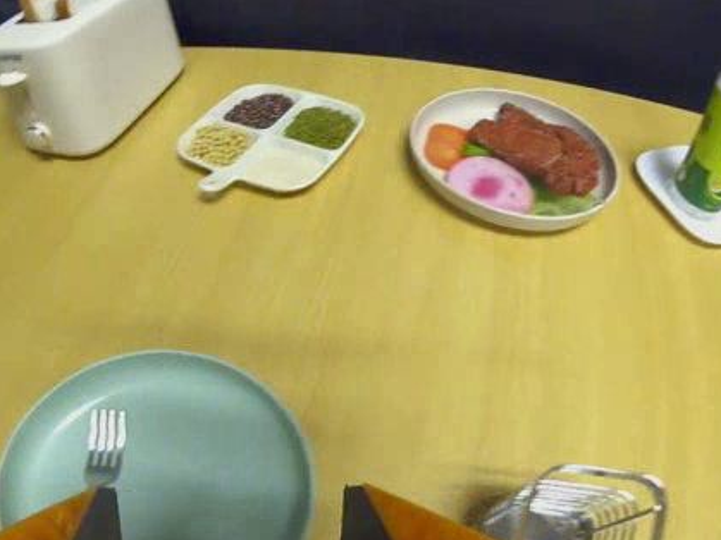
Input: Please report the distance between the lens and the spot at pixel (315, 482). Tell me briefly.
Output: Its depth is about 30.1cm.
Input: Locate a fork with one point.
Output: (104, 441)
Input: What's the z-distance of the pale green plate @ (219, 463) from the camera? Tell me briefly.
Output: 31.8cm from the camera.
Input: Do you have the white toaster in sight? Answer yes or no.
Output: yes
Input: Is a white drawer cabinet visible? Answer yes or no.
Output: no
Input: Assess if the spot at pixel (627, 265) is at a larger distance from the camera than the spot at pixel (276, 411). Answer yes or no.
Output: yes
